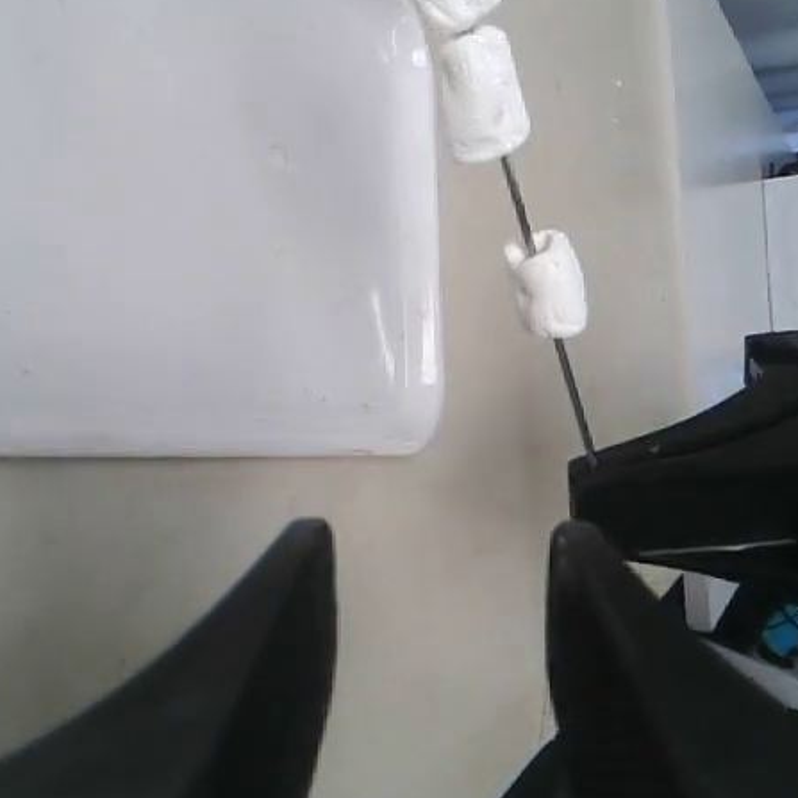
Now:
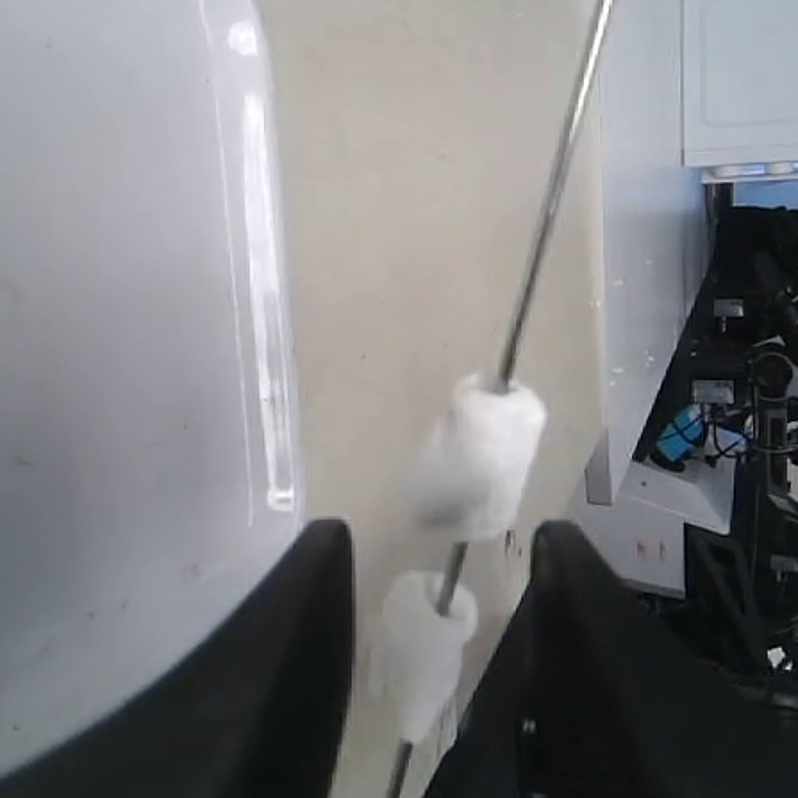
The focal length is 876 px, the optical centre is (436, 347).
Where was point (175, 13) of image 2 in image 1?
[379, 32]
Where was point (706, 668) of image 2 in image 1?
on the gripper
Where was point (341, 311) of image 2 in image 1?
[470, 288]
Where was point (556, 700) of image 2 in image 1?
on the gripper
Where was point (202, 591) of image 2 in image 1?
[369, 419]
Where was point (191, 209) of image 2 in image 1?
[379, 154]
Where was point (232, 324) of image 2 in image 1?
[399, 244]
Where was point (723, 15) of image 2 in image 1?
out of view
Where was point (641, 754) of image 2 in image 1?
on the gripper
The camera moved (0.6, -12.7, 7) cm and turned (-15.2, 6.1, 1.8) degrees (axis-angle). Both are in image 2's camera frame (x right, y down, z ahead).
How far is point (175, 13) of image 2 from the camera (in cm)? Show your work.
In image 1: (379, 32)
Lens distortion: small
Corrected for the turn = (379, 32) rotated by (15.2, -6.1, -1.8) degrees = (252, -269)
Parallax in y = -269 − 13 = -282 px
Pixels from centre = -269 − 347 = -616 px
Depth = (focal length × move down − pixels from centre × move ahead) / parallax = (876 × (-12.7) − (-616) × 7) / (-282) = (-11125.2 − (-4312)) / (-282) = -6813.2 / (-282) = 24.2 cm
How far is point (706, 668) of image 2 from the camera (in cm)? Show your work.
In image 1: it moves with the camera, so can't triangulate
Depth by eye ≈ 8.2 cm
